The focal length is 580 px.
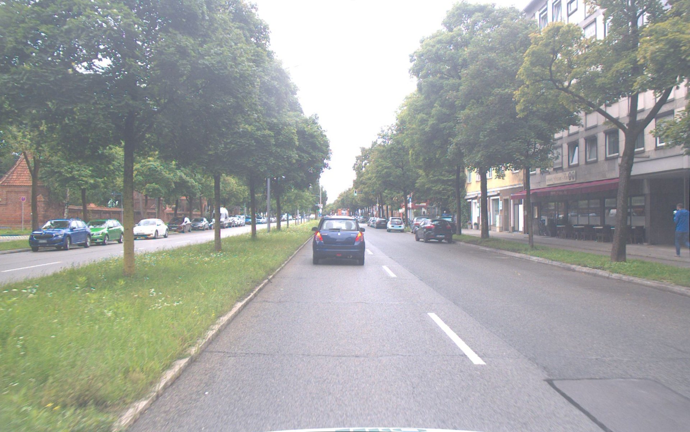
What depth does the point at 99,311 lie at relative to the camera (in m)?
7.27

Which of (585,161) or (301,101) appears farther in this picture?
(585,161)

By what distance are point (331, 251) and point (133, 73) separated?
916cm

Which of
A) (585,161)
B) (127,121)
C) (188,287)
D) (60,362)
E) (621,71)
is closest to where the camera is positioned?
(60,362)

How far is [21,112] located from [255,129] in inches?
358

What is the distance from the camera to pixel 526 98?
19199mm

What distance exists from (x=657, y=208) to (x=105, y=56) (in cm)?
2469

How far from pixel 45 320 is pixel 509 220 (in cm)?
4346

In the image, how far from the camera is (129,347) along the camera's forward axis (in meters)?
5.63

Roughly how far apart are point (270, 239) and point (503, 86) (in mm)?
12858

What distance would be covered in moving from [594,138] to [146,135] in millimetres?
27734

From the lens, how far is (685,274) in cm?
1386

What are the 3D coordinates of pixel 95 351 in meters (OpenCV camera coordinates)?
(-2.37, 1.23, 5.39)

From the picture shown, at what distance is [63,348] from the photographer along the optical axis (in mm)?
5358

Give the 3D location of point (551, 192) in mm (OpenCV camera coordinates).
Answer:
(12408, -1156, 35833)

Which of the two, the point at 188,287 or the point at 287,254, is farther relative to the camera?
the point at 287,254

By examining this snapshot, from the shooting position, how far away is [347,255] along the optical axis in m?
17.5

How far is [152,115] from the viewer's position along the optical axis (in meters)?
11.6

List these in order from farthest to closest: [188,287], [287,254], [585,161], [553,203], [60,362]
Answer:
[553,203], [585,161], [287,254], [188,287], [60,362]

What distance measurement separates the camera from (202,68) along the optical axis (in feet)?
34.6

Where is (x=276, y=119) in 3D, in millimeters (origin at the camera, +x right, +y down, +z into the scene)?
(-2510, -2998, 19594)

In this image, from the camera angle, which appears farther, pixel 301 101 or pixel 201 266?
pixel 301 101

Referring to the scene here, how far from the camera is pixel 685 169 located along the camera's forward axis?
23146 mm
